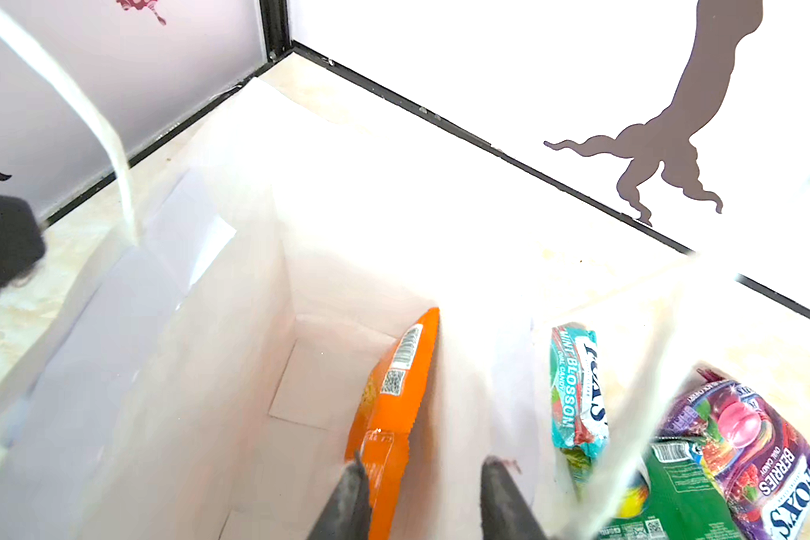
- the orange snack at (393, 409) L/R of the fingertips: left
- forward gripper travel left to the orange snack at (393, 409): 4.6 inches
